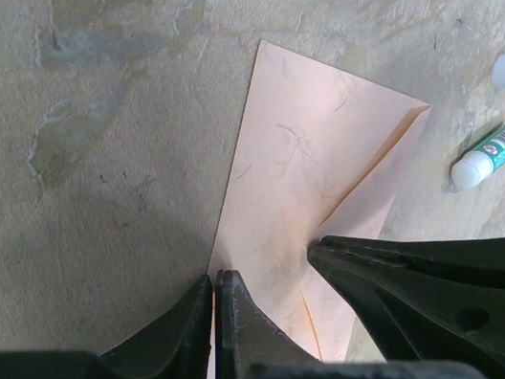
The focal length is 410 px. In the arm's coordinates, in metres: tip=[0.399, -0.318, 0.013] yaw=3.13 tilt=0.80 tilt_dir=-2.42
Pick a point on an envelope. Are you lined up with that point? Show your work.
Envelope: at (331, 128)
Spot straight below the gripper: (212, 272)
Error right in the picture ≈ 0.058 m
Error up in the picture ≈ 0.048 m
Picture right, in the arm's axes = (cos(yaw), sin(yaw)) = (cos(3.13), sin(3.13)) = (-1.000, 0.012)
Picture up, in the arm's axes = (-sin(yaw), cos(yaw)) = (-0.012, -1.000)
Move = error right · picture right + error up · picture up = 0.058 · (-1.000, 0.012) + 0.048 · (-0.012, -1.000) = (-0.059, -0.047) m
New position = tip + move = (0.399, -0.318) + (-0.059, -0.047) = (0.340, -0.365) m
Distance to move = √((-0.059)² + (-0.047)²) = 0.075 m
Lined up (within 0.02 m)? 0.075 ≥ 0.02, so no
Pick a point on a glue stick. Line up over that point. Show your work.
Glue stick: at (486, 157)
Spot straight below the gripper: (212, 272)
Error right in the picture ≈ 0.194 m
Error up in the picture ≈ 0.020 m
Picture right, in the arm's axes = (cos(yaw), sin(yaw)) = (cos(3.13), sin(3.13)) = (-1.000, 0.012)
Picture up, in the arm's axes = (-sin(yaw), cos(yaw)) = (-0.012, -1.000)
Move = error right · picture right + error up · picture up = 0.194 · (-1.000, 0.012) + 0.020 · (-0.012, -1.000) = (-0.194, -0.018) m
New position = tip + move = (0.399, -0.318) + (-0.194, -0.018) = (0.205, -0.336) m
Distance to move = √((-0.194)² + (-0.018)²) = 0.195 m
Lined up already (within 0.02 m)? 0.195 ≥ 0.02, so no
